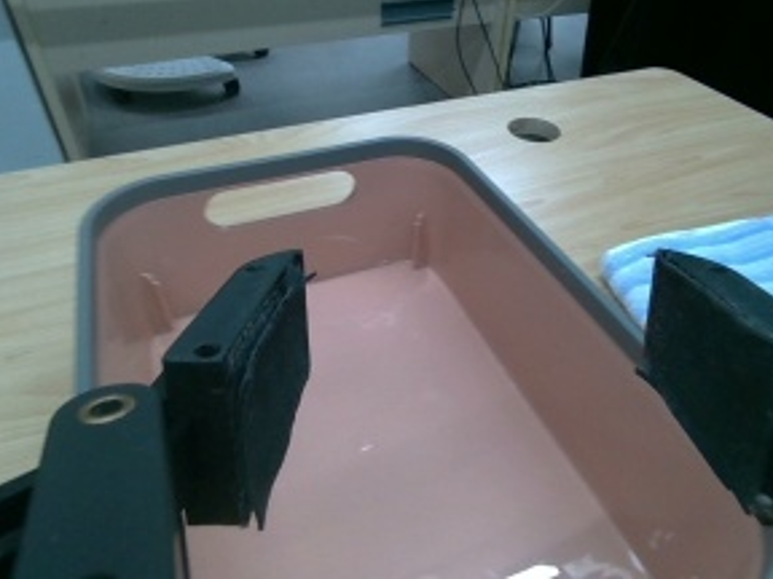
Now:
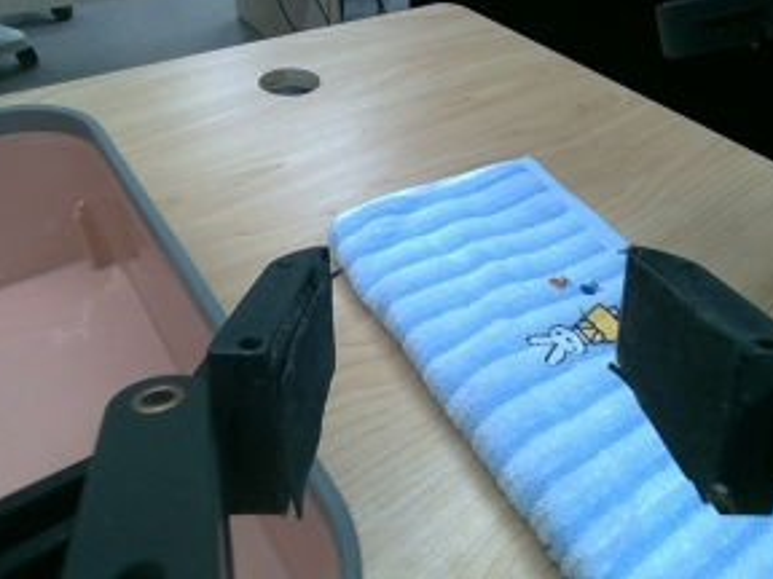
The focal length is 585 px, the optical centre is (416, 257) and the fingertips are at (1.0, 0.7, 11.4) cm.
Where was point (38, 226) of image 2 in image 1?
[385, 229]
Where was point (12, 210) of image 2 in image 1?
[372, 214]
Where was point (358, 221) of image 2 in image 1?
[631, 255]
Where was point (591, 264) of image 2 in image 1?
out of view
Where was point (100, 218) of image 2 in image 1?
[433, 228]
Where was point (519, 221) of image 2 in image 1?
[770, 272]
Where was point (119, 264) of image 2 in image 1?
[432, 266]
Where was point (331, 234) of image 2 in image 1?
[605, 264]
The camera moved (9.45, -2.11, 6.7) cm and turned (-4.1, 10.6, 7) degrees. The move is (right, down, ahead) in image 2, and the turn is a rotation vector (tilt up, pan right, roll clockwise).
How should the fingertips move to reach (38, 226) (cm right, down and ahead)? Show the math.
In image 1: (385, 229)
Lens distortion: small
Without the rotation = (385, 229) rotated by (4.1, -10.6, -7) degrees = (268, 196)
Shift in x = 268 − 38 = 230 px
Pixels from centre = 268 − 416 = -148 px
Depth = (focal length × move right − pixels from centre × move ahead) ÷ shift = (585 × 9.45 − (-148) × 6.7) ÷ 230 = (5528.25 − (-991.6)) ÷ 230 = 6519.85 ÷ 230 = 28.3 cm
Right of the camera ≈ -18.5 cm
Down from the camera ≈ -1.5 cm
Offset = (right, down, depth) − fingertips = (-18.5, -1.5, 28.3) − (1.0, 0.7, 11.4) = (-19.5, -2.2, 16.9) cm
Would the fingertips close on that exact spot? no
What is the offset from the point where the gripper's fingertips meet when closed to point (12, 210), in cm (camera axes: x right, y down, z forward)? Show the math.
In image 1: (372, 214)
Lens distortion: small
Without the rotation = (372, 214) rotated by (4.1, -10.6, -7) degrees = (252, 182)
Shift in x = 252 − 12 = 240 px
Pixels from centre = 252 − 416 = -164 px
Depth = (focal length × move right − pixels from centre × move ahead) ÷ shift = (585 × 9.45 − (-164) × 6.7) ÷ 240 = (5528.25 − (-1098.8)) ÷ 240 = 6627.05 ÷ 240 = 27.6 cm
Right of the camera ≈ -19.3 cm
Down from the camera ≈ -2.3 cm
Offset = (right, down, depth) − fingertips = (-19.3, -2.3, 27.6) − (1.0, 0.7, 11.4) = (-20.3, -3.0, 16.2) cm
Would the fingertips close on that exact spot? no
